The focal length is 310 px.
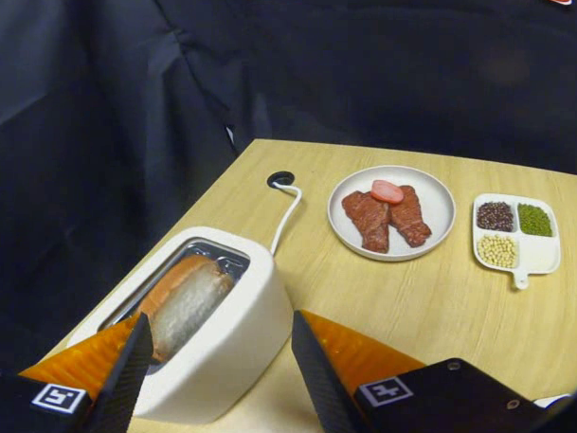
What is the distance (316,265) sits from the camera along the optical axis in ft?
1.471

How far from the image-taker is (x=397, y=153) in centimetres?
61.6

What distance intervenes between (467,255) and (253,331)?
330mm

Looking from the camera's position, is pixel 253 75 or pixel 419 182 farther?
pixel 253 75

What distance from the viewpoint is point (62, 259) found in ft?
2.199

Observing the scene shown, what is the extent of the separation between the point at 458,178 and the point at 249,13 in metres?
0.679

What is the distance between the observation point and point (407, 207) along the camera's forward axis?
0.470 metres

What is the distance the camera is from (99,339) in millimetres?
101

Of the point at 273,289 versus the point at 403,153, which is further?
the point at 403,153

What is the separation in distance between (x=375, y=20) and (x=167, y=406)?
0.770 m

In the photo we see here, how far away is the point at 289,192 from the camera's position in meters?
0.590

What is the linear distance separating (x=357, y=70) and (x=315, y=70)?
4.79 inches

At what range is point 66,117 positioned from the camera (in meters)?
0.588

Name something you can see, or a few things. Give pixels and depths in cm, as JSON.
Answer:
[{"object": "toaster", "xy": [225, 331], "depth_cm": 22.1}, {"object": "bread slice", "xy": [188, 300], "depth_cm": 20.7}]

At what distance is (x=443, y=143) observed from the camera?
0.655 metres

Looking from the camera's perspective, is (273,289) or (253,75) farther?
(253,75)

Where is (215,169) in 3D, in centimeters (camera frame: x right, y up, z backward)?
(-24.6, 18.5, -102.5)

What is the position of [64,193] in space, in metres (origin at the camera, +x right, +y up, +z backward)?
(-0.563, 0.057, -0.642)
